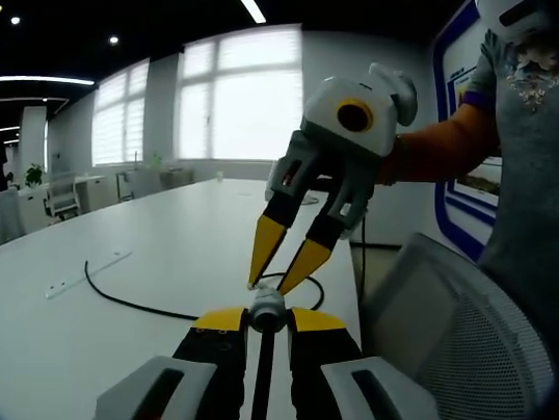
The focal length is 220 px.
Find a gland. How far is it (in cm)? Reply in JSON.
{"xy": [265, 308], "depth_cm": 10.5}
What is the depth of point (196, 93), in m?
2.566
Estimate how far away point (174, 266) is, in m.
0.484
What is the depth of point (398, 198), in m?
2.132
